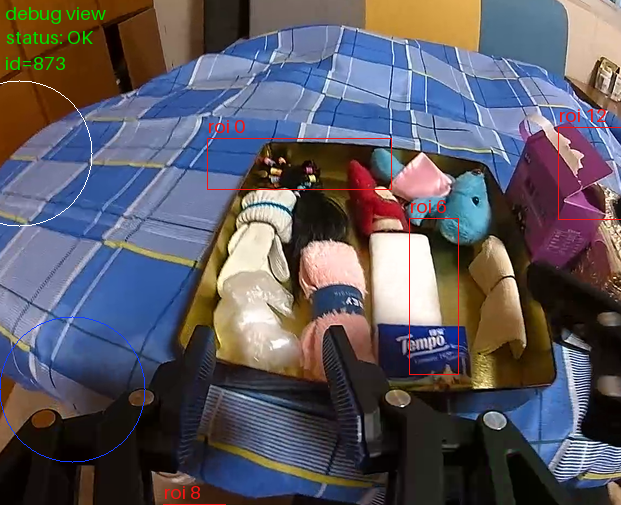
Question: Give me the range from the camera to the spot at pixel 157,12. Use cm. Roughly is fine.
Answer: about 108 cm

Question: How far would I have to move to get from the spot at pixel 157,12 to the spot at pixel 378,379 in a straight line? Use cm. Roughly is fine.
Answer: about 161 cm

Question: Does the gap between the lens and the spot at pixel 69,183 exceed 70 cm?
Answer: nope

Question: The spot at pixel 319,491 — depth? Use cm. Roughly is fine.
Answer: about 20 cm

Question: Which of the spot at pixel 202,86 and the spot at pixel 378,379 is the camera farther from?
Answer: the spot at pixel 202,86

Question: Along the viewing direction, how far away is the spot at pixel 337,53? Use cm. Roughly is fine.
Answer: about 66 cm

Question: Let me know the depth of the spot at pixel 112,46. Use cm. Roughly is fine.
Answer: about 89 cm

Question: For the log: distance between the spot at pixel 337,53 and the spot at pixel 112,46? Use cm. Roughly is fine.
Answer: about 85 cm

